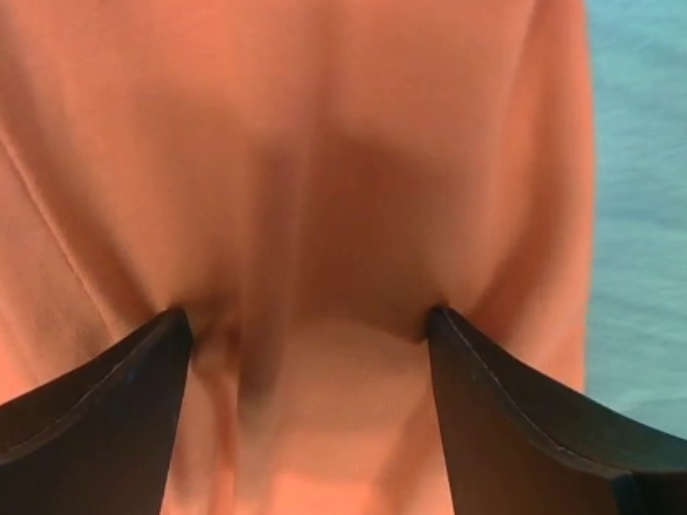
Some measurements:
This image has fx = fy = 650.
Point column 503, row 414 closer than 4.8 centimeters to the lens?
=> no
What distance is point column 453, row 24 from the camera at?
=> Maybe 0.114 meters.
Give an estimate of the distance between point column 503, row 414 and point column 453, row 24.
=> About 0.068 meters.
